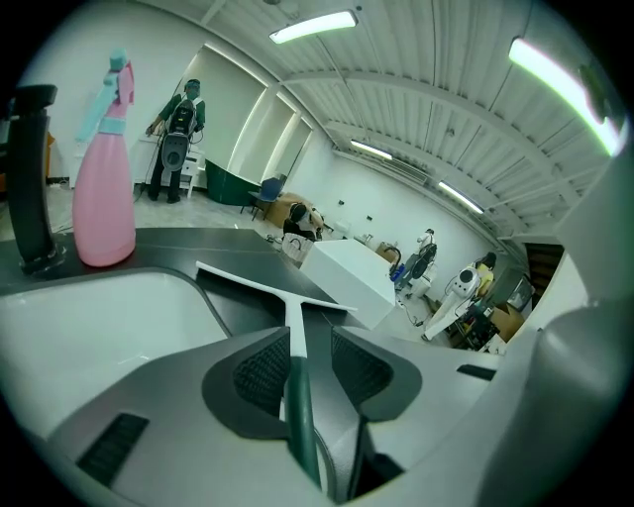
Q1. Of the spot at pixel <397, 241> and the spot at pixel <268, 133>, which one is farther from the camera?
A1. spot at pixel <397, 241>

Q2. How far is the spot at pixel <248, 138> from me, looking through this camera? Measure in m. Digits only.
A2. 2.50

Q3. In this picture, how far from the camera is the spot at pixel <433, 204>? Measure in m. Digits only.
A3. 3.48

